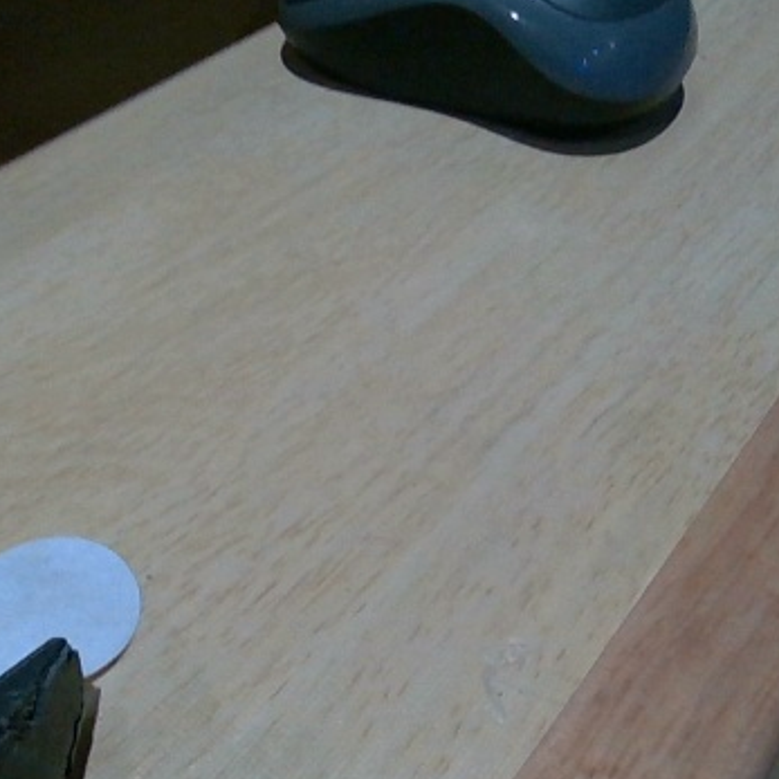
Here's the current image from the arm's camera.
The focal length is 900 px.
Query: Is the gripper currently to the right of the white round sticker, so that it must move left? Reply YES or NO.
Result: YES
Query: Looking at this photo, what's the depth of the white round sticker? (Unit: inches) Just the number.
Result: 4.6
